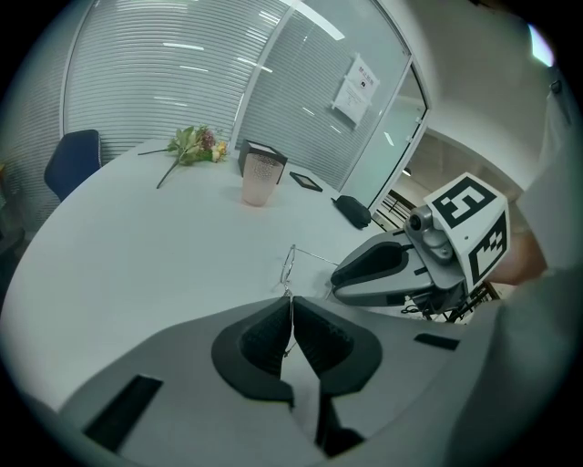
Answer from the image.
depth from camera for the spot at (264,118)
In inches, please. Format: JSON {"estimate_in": 25.8}
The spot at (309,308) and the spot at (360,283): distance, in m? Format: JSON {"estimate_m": 0.077}
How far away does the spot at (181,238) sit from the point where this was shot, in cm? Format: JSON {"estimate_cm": 15.7}
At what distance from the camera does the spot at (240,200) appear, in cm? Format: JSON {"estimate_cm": 28.9}
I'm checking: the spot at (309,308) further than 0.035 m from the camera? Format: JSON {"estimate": true}
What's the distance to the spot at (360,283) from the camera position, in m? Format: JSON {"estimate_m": 0.131}
